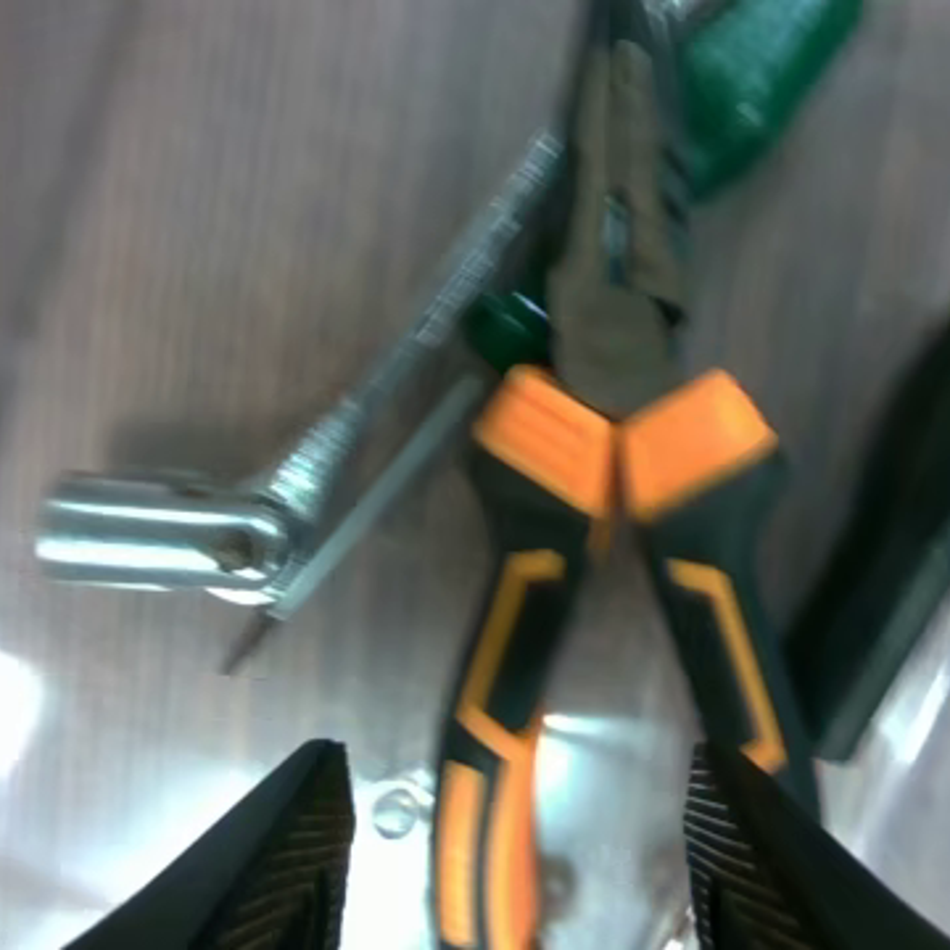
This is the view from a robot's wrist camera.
> Do I correct left or right to get aligned with the rounded black handle at (948, 502)?
right
> Find the distance between the green-handled screwdriver at (761, 54) and the camera. Use millimetres. No need to be exact. Number only.
117
> What horizontal-and-vertical displacement aligns the gripper with the silver metal socket wrench at (193, 529)? Use millimetres. No need to be exact. Number only. Positive means right and up.
-48, 11
> Need to align with the green-handled screwdriver at (761, 54): what's my horizontal and vertical correction? Use millimetres. No need to be exact. Number only. Positive means right and up.
33, 73
